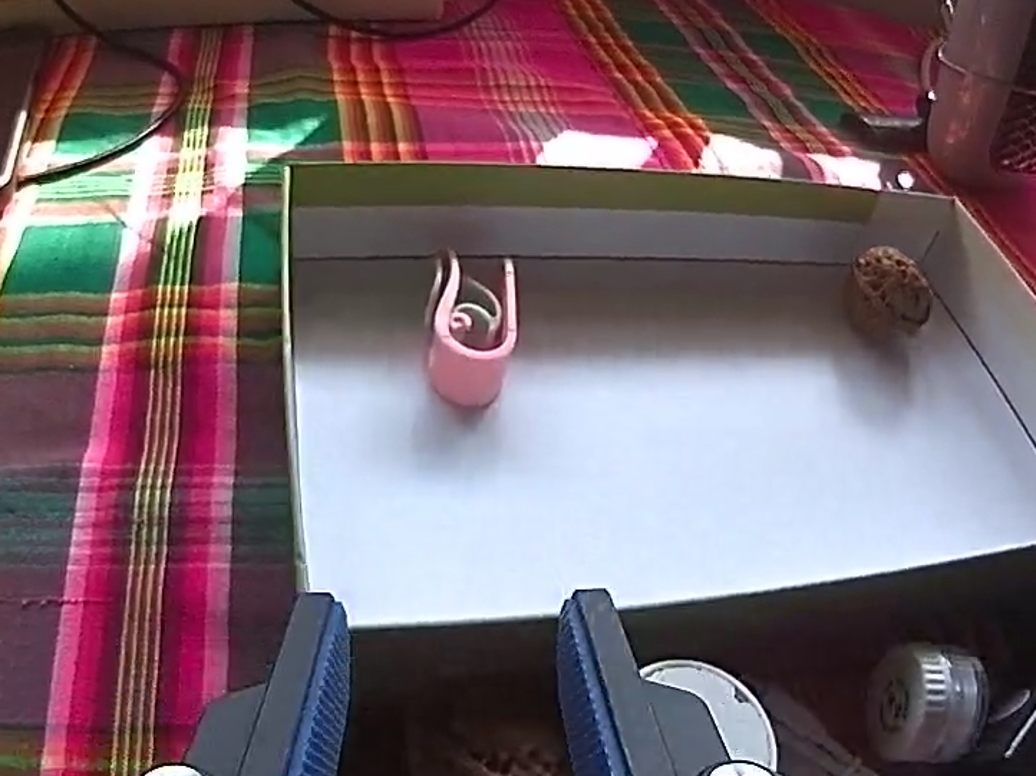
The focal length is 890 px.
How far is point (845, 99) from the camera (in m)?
0.423
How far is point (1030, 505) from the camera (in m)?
0.231
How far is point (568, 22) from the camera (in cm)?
43.4
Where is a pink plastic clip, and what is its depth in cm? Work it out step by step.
Location: (468, 327)
Edges: (428, 330), (516, 332)
Apparent span = sqrt((516 - 428)**2 + (332 - 330)**2) = 88 px
Actual span ~ 2.4 cm
Distance from the camera = focal length * actual span / apparent span = 890 * 2.4 / 88 = 24.3 cm
